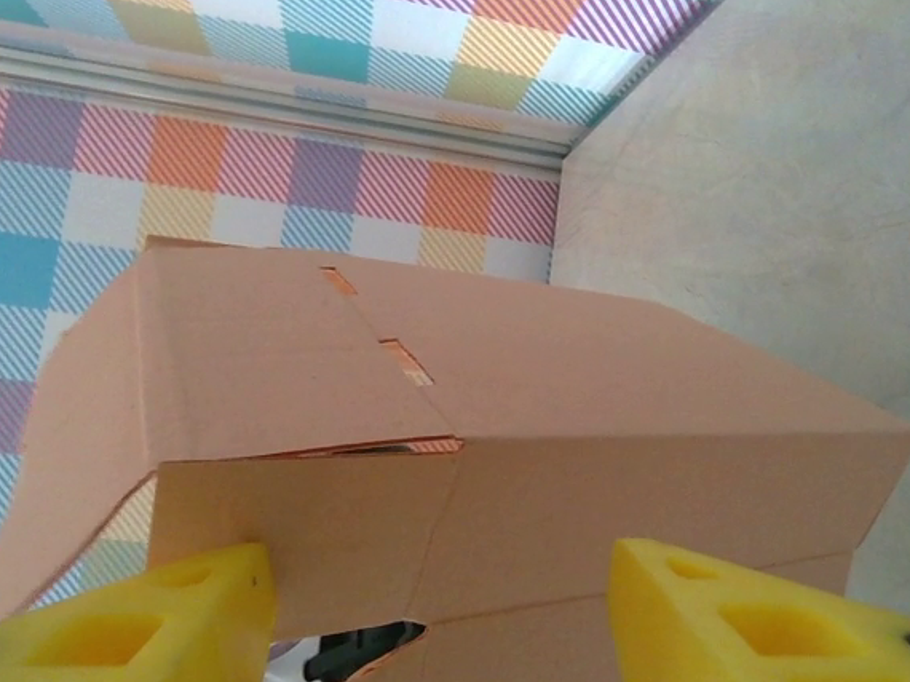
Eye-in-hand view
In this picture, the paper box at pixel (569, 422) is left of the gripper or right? right
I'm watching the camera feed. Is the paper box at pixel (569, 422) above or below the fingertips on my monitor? above
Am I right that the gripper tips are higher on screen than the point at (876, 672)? yes
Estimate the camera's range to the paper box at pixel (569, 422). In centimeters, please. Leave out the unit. 11.6
